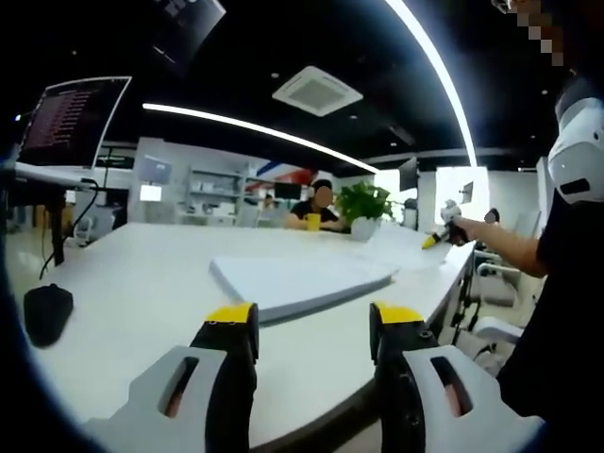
Measure the straight-line distance from the yellow cup at (312, 222) to point (430, 306).
[A] 0.6 meters
[B] 1.2 meters
B
Measure the straight-line distance from the potted plant at (363, 208) to point (184, 184).
[A] 5.0 meters
[B] 3.5 meters
A
Measure the straight-line distance from point (470, 198) to point (186, 193).
[A] 12.3 meters
[B] 6.1 meters
B
Measure the straight-line distance from point (390, 159) to point (348, 195).
[A] 5.2 meters
[B] 3.0 meters
A
